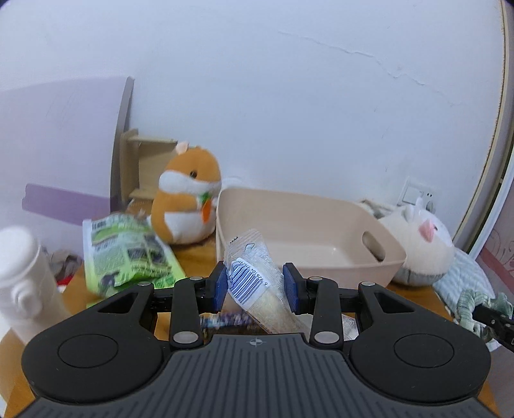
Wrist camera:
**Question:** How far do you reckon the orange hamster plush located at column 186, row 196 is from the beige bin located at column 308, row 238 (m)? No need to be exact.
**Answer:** 0.27 m

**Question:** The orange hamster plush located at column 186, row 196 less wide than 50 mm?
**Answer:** nope

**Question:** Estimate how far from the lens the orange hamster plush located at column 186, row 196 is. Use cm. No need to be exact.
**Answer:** 37 cm

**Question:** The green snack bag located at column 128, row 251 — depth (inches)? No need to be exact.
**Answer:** 13 in

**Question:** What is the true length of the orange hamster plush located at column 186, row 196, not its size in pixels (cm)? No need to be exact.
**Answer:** 17 cm

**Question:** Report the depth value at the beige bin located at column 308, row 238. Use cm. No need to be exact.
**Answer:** 49 cm

